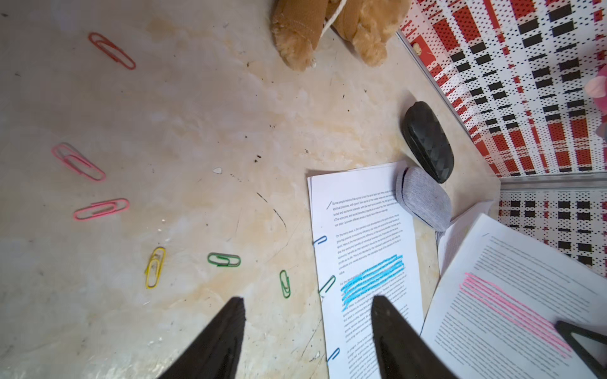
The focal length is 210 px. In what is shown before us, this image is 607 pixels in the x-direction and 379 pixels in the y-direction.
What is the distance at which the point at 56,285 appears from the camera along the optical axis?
133mm

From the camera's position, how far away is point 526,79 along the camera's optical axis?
43.0cm

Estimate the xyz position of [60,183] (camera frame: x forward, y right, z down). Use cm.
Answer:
(13.6, -15.8, -0.2)

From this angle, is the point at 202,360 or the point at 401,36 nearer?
the point at 202,360

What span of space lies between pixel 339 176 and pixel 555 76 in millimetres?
492

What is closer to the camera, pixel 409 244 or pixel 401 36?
pixel 409 244

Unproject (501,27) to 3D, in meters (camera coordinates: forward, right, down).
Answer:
(0.364, 0.334, -0.258)

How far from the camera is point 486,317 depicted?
1.182 ft

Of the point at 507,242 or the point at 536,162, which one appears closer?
the point at 507,242

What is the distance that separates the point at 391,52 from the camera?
353 mm

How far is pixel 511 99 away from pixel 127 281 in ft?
2.372

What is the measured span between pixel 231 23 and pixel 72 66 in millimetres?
125

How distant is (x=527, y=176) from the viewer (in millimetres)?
666

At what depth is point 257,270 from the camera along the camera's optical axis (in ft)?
0.681

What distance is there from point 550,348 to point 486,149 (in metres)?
0.480

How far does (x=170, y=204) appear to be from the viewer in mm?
169

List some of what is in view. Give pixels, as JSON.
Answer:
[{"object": "blue-band document", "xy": [365, 230]}]

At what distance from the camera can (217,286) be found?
18.6cm
